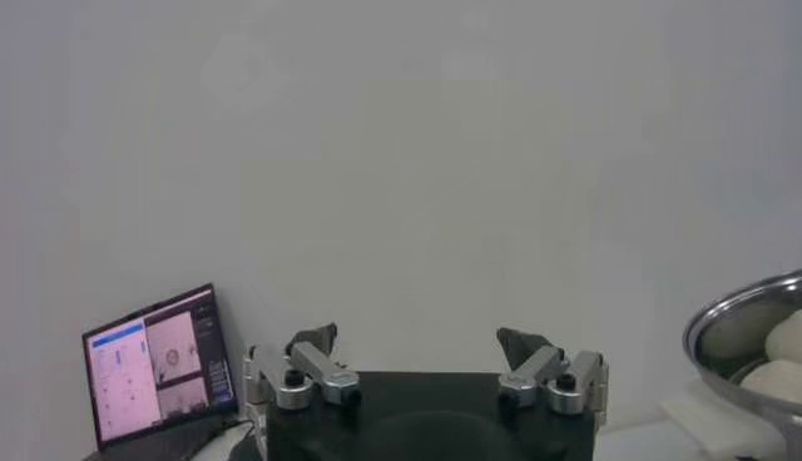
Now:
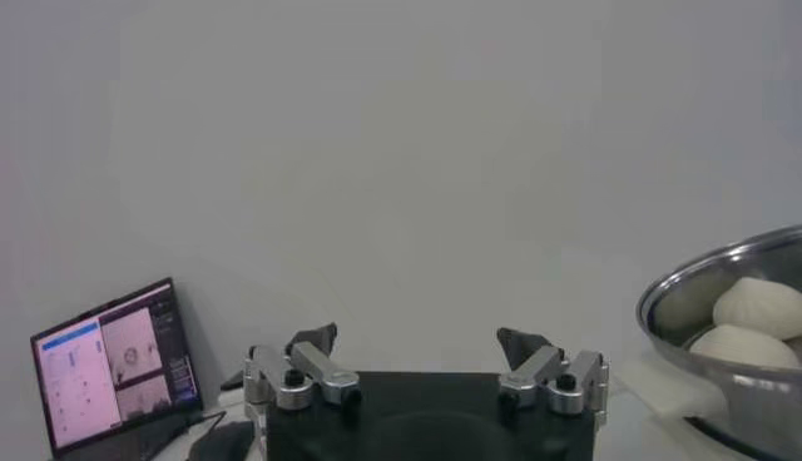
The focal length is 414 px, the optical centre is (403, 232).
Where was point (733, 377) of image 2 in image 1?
[792, 418]
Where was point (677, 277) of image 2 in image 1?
[726, 305]
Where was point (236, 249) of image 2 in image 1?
[275, 258]
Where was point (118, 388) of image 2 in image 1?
[159, 388]
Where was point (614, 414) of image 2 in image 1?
[653, 442]
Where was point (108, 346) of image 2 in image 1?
[152, 346]
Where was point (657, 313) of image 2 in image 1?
[704, 343]
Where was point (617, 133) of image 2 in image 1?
[661, 153]
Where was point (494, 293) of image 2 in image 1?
[529, 311]
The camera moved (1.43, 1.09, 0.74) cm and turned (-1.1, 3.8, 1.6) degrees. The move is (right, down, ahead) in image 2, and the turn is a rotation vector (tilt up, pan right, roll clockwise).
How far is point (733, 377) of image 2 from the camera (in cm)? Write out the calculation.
Same point in image 1: (792, 418)
Lens distortion: small
Corrected for the turn = (792, 418) rotated by (1.1, -3.8, -1.6) degrees = (745, 388)
Shift in x = 745 - 733 = 12 px
Pixels from centre = 745 - 403 = 342 px
Depth = (focal length * move right - pixels from centre * move ahead) / shift = (414 * 1.43 - 342 * 0.74) / 12 = (592.02 - 253.08) / 12 = 338.94 / 12 = 28.2 cm
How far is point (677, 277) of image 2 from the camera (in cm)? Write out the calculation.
Same point in image 1: (726, 305)
Lens distortion: small
Corrected for the turn = (726, 305) rotated by (1.1, -3.8, -1.6) degrees = (685, 285)
Shift in x = 685 - 677 = 8 px, too small to triangulate
Depth ~ 44.8 cm
